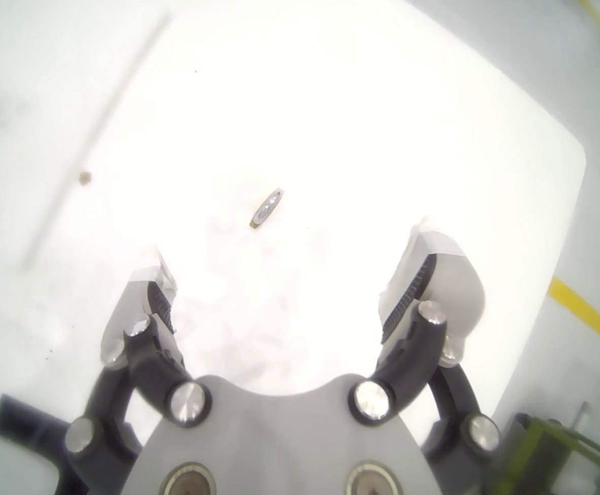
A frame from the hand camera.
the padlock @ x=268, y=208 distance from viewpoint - 24.7 cm
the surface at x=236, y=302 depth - 25.6 cm
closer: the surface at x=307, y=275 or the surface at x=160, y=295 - the surface at x=160, y=295
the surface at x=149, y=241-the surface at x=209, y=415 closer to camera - the surface at x=209, y=415
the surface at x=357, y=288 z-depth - 28.1 cm
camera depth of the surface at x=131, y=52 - 21.3 cm
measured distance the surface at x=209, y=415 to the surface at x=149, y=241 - 22.1 cm
